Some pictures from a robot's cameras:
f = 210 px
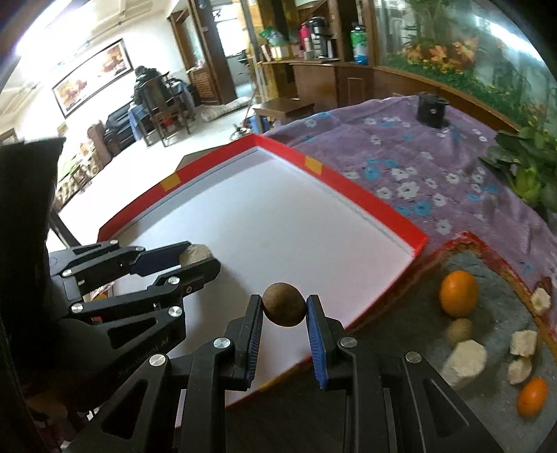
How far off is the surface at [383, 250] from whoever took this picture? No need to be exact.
Approximately 16 cm.
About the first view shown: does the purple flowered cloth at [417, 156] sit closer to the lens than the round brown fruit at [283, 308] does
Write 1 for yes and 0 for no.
0
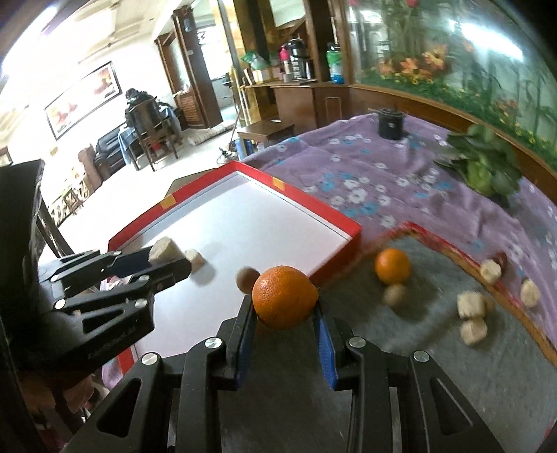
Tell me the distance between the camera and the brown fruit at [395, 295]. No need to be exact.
Approximately 15 cm.
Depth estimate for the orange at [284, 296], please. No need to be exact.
Approximately 10 cm.
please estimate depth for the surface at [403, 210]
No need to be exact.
Approximately 23 cm.
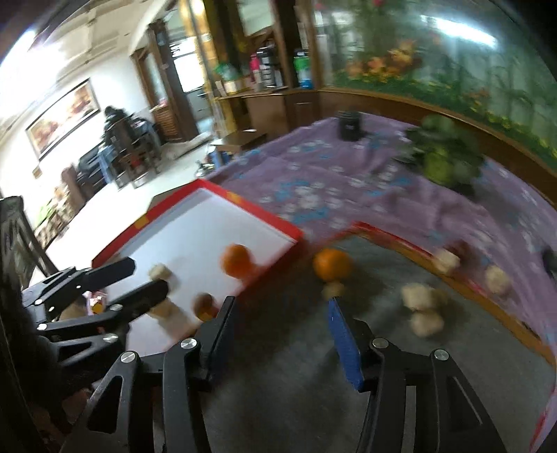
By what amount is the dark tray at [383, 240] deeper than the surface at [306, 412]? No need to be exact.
Approximately 9 cm.
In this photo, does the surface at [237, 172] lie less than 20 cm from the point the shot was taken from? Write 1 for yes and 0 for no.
0
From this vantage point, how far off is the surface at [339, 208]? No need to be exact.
Approximately 28 cm.
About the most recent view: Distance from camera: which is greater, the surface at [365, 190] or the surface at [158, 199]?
The surface at [158, 199].
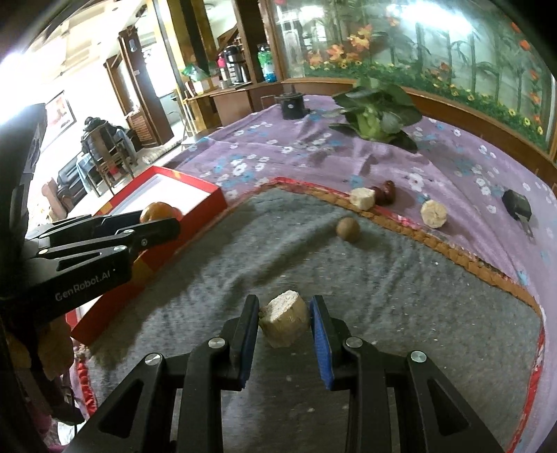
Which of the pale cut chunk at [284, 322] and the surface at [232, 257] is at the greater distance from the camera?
The surface at [232, 257].
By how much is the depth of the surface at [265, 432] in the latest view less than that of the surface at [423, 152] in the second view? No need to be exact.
23 cm.
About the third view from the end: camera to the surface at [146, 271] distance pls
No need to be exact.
Approximately 13 cm.
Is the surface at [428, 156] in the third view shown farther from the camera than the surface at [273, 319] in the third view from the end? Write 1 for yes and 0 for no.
1
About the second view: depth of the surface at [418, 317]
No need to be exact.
Approximately 15 cm.
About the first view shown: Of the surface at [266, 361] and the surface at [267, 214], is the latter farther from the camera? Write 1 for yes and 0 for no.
1
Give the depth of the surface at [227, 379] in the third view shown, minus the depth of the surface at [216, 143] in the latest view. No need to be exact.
-27 cm.
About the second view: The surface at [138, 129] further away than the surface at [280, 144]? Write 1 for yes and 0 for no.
1
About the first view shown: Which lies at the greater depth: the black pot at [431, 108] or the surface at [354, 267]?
The black pot at [431, 108].
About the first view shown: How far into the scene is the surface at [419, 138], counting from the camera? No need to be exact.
Approximately 26 cm.
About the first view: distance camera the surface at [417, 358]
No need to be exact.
Approximately 6 cm.
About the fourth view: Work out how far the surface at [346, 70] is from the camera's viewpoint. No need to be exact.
Approximately 89 cm.
